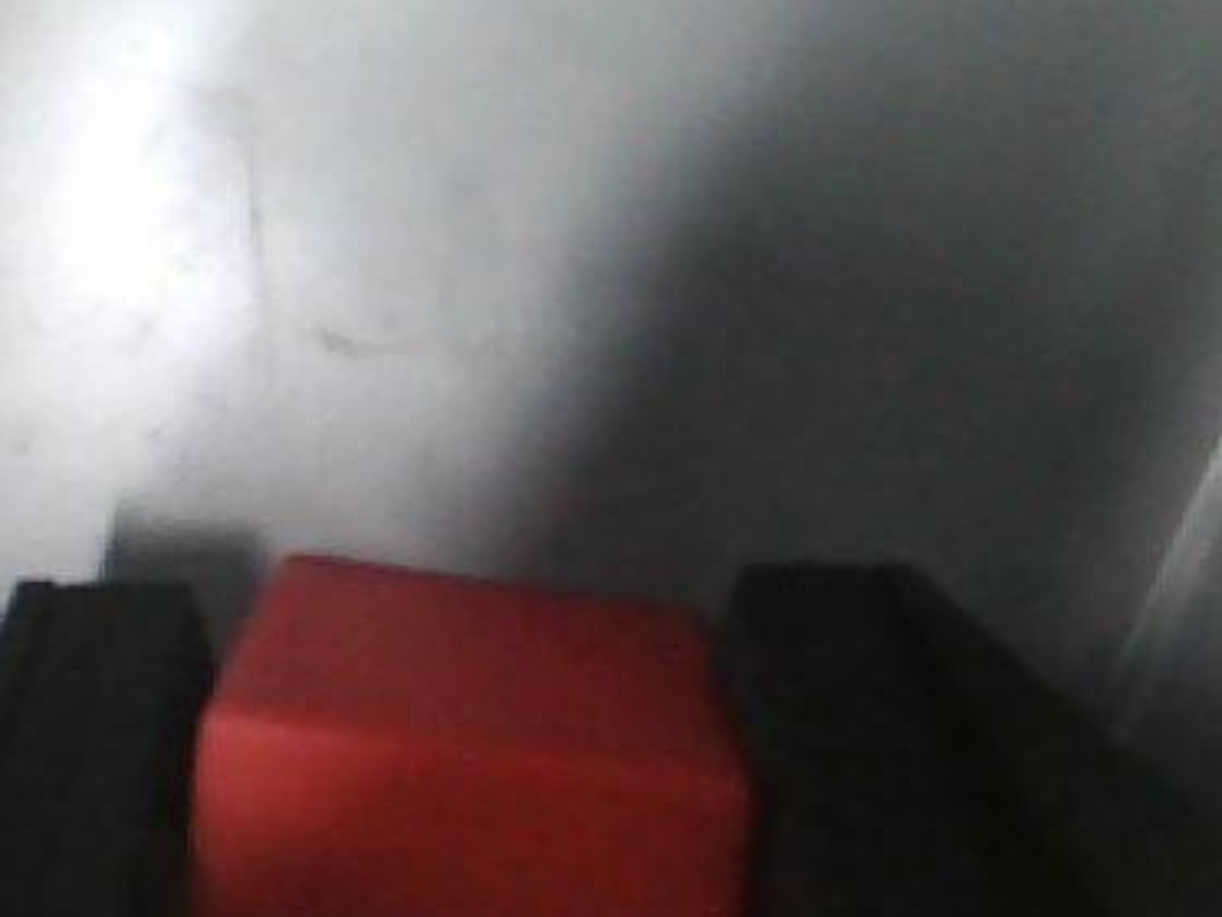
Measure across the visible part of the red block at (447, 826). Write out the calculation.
Actual size ≈ 3.3 cm
Endpoints: (194, 824), (746, 830)
Size in pixels = √((746 - 194)² + (830 - 824)²) = 552 px
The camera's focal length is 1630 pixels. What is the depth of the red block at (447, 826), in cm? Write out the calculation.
Depth = focal length × actual size / size in pixels = 1630 × 3.3 / 552 = 9.7 cm
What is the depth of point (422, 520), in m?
0.143
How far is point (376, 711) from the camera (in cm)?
10.3
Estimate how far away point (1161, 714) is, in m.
0.137
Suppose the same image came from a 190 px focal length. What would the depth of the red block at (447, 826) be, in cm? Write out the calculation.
Depth = focal length × actual size / size in pixels = 190 × 3.3 / 552 = 1.1 cm
